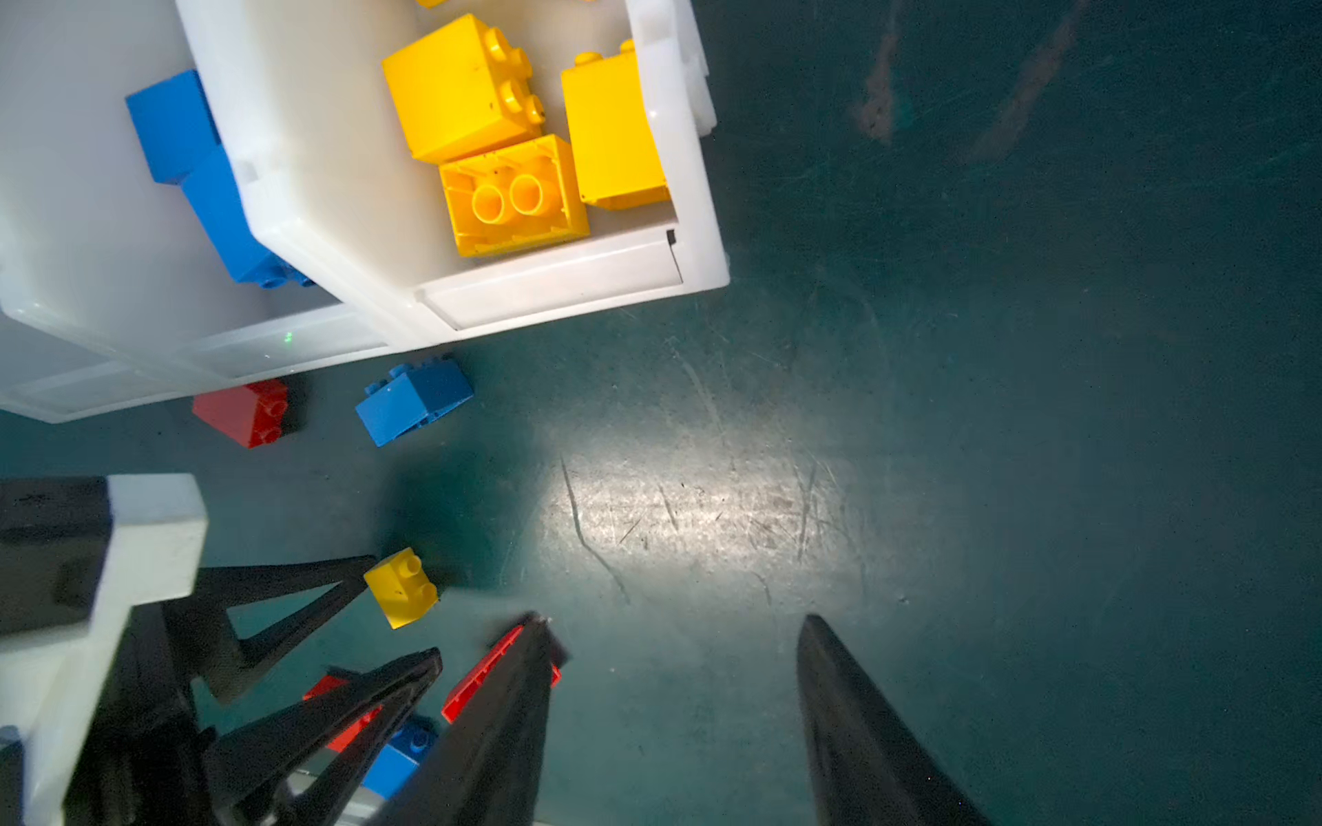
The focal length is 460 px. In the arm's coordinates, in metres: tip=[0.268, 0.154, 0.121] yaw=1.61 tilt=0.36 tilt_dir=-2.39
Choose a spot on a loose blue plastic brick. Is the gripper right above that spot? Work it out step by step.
Loose blue plastic brick: at (415, 400)
Spot straight below the gripper: (717, 460)
Offset right in the image ≈ -0.122 m
Offset up in the image ≈ 0.026 m
Image right, in the arm's axes = (cos(yaw), sin(yaw)) = (cos(1.61), sin(1.61)) = (-0.039, 0.999)
Image up, in the arm's axes = (-sin(yaw), cos(yaw)) = (-0.999, -0.039)
Move = offset right × image right + offset up × image up = -0.122 × (-0.039, 0.999) + 0.026 × (-0.999, -0.039) = (-0.021, -0.123) m
Goal = tip + move = (0.268, 0.154) + (-0.021, -0.123) = (0.247, 0.031) m
Length of the move = √((-0.021)² + (-0.123)²) = 0.125 m
Lined up (within 0.02 m)? 0.125 ≥ 0.02, so no
